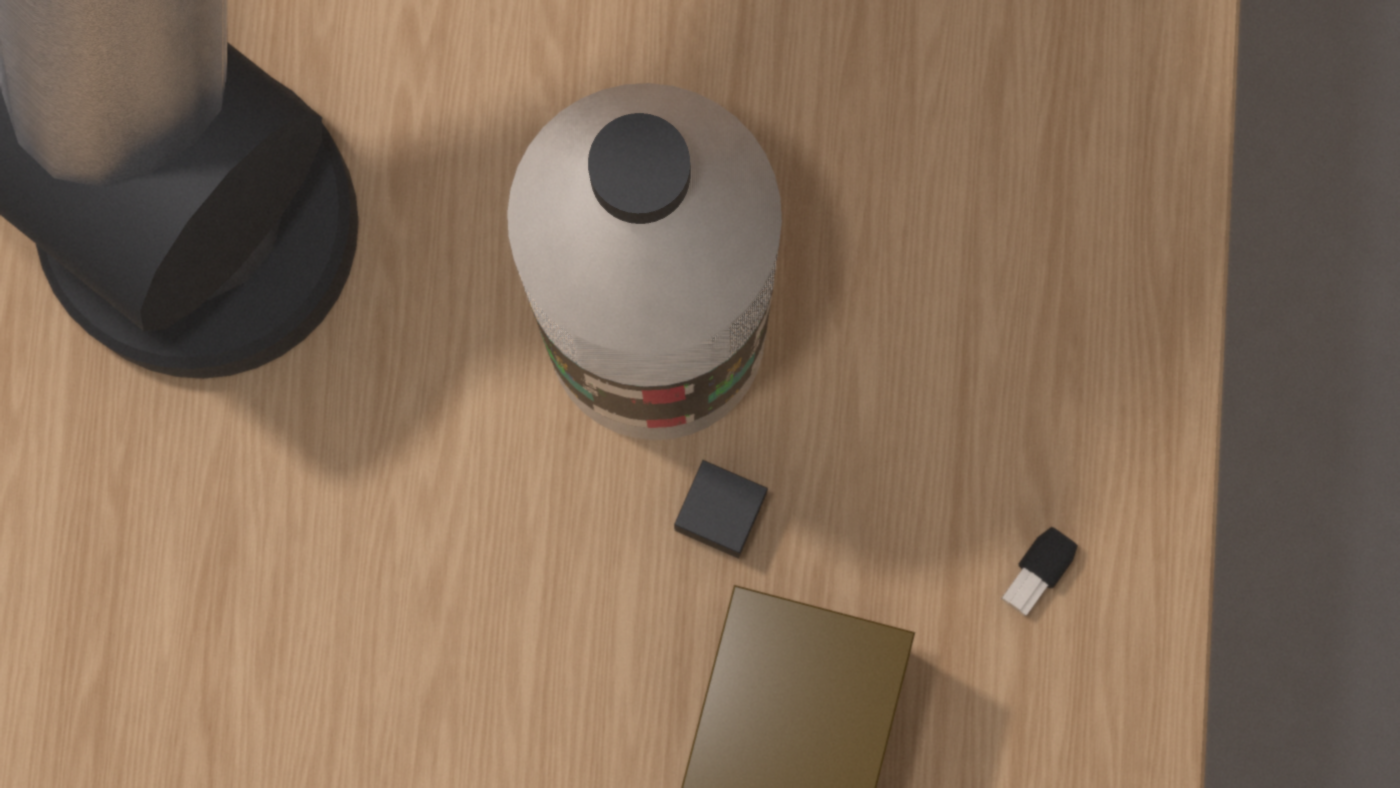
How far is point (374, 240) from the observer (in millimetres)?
1120

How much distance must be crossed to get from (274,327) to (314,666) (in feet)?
0.446

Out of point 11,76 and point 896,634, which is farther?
point 896,634

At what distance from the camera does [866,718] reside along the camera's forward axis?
999mm

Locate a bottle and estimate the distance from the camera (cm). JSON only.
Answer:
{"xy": [648, 255], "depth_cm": 83.8}

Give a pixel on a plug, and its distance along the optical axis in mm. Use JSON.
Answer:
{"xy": [1040, 569], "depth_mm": 1087}

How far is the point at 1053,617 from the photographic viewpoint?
1.098 m

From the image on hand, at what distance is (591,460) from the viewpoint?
3.633 ft

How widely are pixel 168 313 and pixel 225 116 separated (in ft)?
0.268

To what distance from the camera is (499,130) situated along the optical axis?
3.694 ft

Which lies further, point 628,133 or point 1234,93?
point 1234,93

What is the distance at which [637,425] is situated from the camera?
106.6cm

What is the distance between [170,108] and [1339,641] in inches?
43.23

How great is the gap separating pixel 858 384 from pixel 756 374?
0.041 meters

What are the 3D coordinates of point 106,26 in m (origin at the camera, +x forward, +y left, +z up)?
(0.803, 0.173, 0.107)

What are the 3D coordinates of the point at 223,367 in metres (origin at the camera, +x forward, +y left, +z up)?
(1.087, 0.188, 0.010)

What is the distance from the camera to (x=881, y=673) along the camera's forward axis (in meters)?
1.001

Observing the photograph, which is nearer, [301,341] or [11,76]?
[11,76]

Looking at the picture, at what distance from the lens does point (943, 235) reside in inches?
44.08
